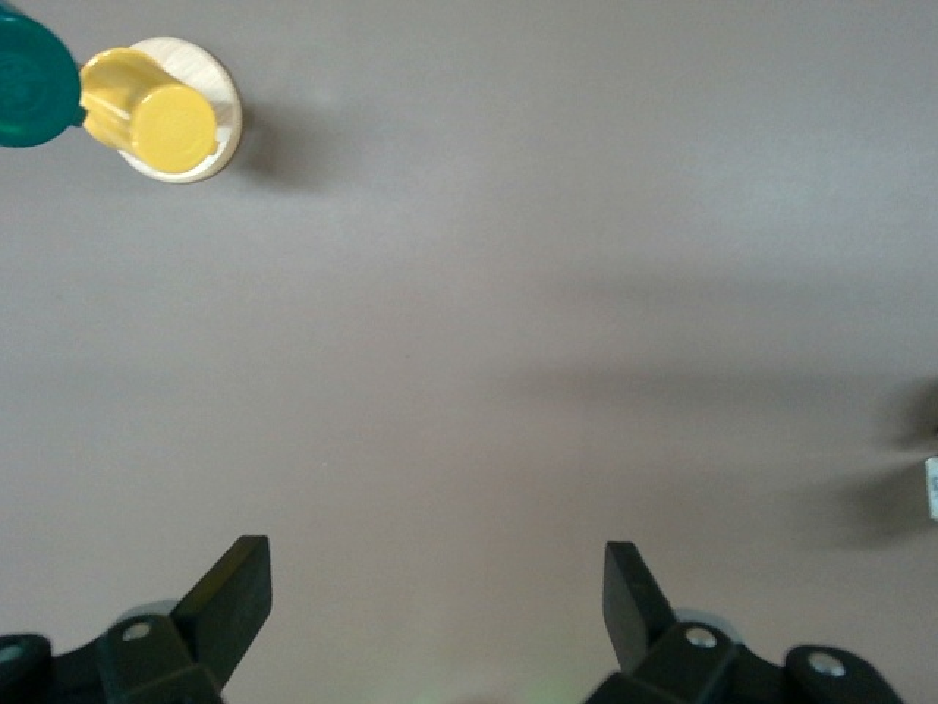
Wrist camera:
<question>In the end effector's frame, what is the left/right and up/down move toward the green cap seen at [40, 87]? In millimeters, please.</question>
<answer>213 millimeters left, 190 millimeters up</answer>
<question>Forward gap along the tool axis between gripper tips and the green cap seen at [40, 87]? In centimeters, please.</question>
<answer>14.3 centimeters</answer>
